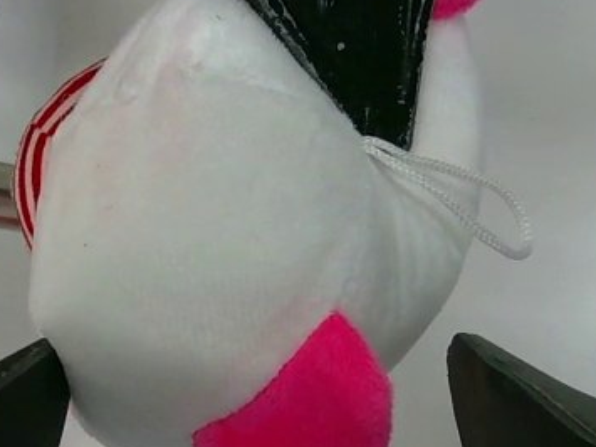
Q1. At what distance from the camera does the surface at (x=261, y=78) appear? Answer in a sentence.
A1. Relative to the camera, the surface at (x=261, y=78) sits at a depth of 11.9 centimetres.

Q2. Tell me how far into the scene the surface at (x=351, y=145) sits, measured from the camera. Answer in a sentence.
A2. From the lens, the surface at (x=351, y=145) is about 11.9 centimetres away.

Q3. How far from the surface at (x=573, y=400) is the surface at (x=7, y=131)? Answer in a sentence.
A3. The direct distance between the surface at (x=7, y=131) and the surface at (x=573, y=400) works out to 68.0 centimetres.

Q4. quick check: the surface at (x=232, y=444) or the surface at (x=7, y=131) closer to cam? Answer in a sentence.
A4. Between the surface at (x=232, y=444) and the surface at (x=7, y=131), the lens is nearest to the surface at (x=232, y=444).

Q5. how far away is the surface at (x=338, y=417) from the camera in this shot
Answer in a sentence.
A5. Along the camera's viewing axis, the surface at (x=338, y=417) is 10.0 centimetres out.

Q6. Need depth of the surface at (x=167, y=147) from the camera. Answer in a sentence.
A6. The range from the camera to the surface at (x=167, y=147) is 11.3 centimetres.

